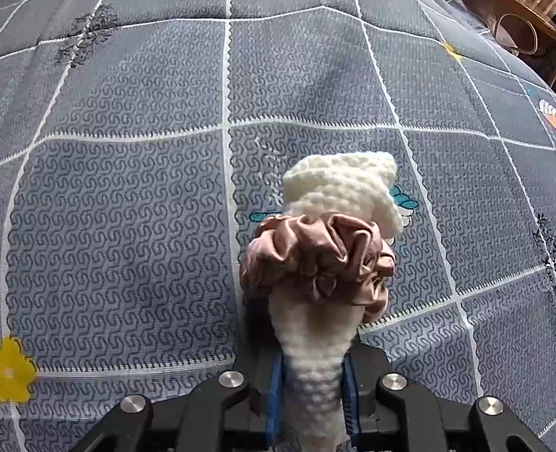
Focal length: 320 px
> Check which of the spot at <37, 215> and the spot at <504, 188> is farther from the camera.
the spot at <504, 188>
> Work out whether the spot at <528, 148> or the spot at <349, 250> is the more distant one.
the spot at <528, 148>
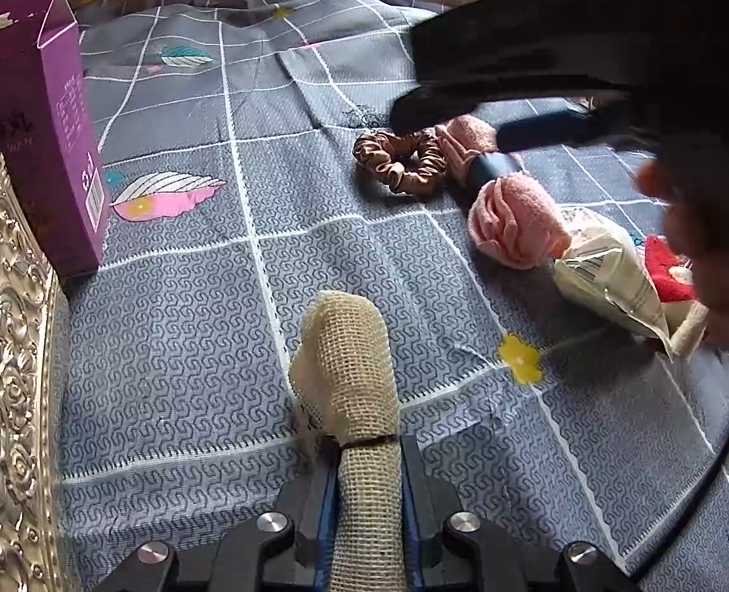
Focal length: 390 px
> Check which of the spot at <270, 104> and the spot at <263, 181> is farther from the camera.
the spot at <270, 104>
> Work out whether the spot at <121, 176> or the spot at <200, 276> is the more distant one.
the spot at <121, 176>
